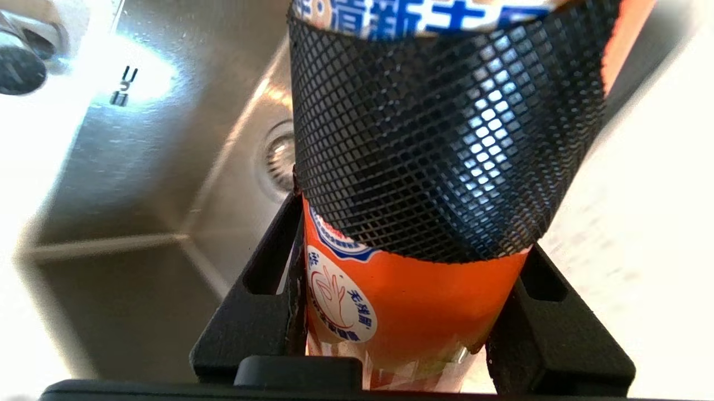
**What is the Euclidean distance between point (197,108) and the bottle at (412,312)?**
About 43.0 cm.

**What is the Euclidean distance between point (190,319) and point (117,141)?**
About 24.2 cm.

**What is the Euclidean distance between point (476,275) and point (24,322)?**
About 58.2 cm.

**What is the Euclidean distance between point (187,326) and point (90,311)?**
About 10.9 cm.

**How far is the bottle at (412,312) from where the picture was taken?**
About 7.6 cm.

